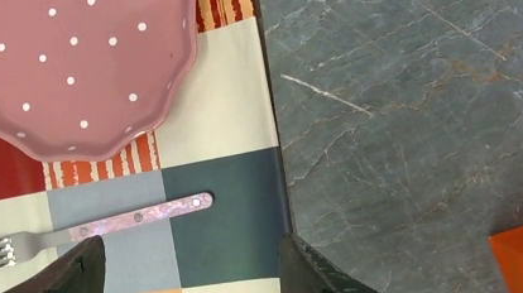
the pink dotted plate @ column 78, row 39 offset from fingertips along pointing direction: 0.24 m.
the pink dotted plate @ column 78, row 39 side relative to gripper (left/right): Left.
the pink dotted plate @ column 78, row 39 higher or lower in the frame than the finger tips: Higher.
